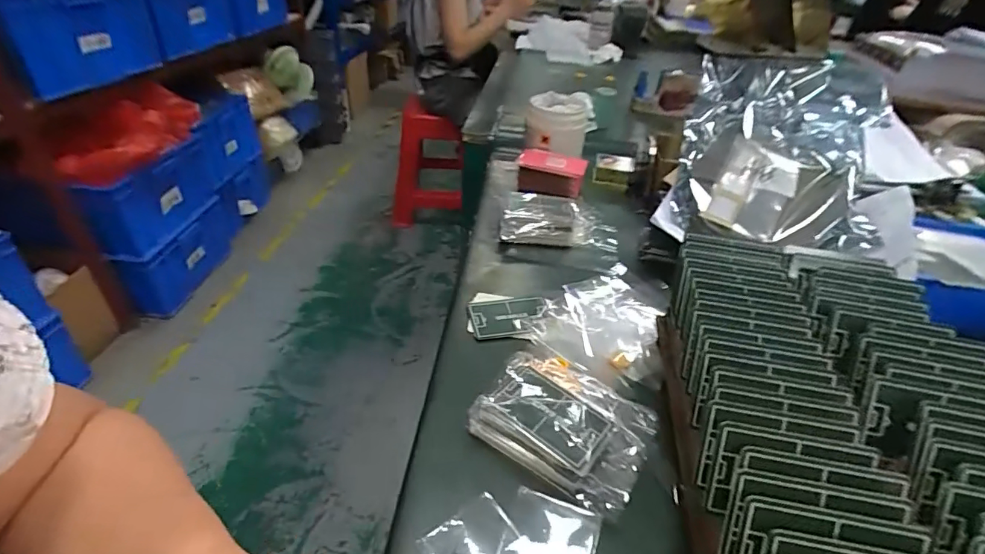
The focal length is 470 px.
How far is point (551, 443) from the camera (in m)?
0.339
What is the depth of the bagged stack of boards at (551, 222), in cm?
60.6
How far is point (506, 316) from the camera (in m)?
0.478
